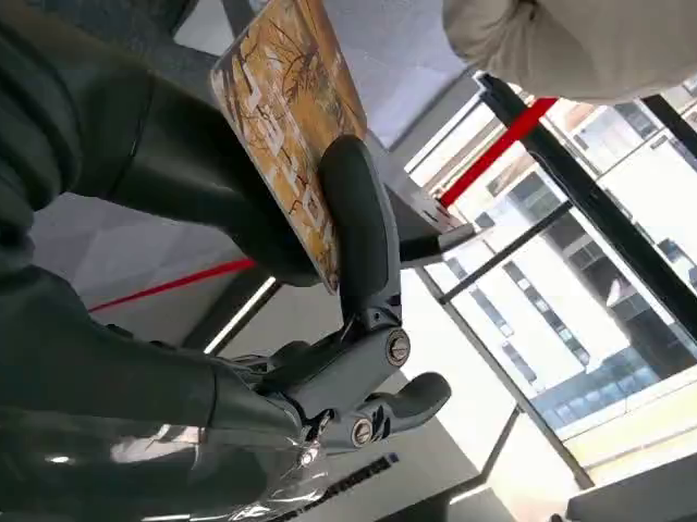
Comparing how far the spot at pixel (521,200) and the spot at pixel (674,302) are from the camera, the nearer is the spot at pixel (674,302).
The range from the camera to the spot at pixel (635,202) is 3.1 meters.
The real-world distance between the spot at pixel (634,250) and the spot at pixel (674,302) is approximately 0.4 meters.
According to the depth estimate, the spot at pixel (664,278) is 3.0 meters from the camera.
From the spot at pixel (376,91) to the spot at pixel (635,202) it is 1.9 meters.
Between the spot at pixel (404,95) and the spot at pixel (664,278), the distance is 2.1 meters.
